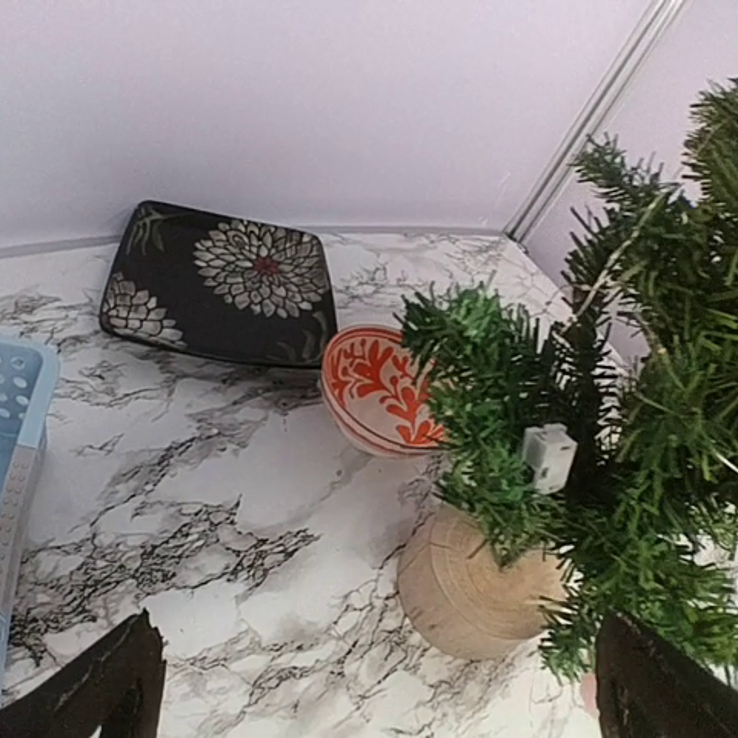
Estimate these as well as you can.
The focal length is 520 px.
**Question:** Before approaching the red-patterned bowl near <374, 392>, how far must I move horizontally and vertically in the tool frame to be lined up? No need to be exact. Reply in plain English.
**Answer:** Move the gripper 1 millimeter to the left and 96 millimeters down.

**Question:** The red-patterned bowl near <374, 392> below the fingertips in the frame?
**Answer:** No.

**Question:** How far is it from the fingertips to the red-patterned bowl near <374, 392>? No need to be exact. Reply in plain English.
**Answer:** Around 327 millimeters to the red-patterned bowl near <374, 392>.

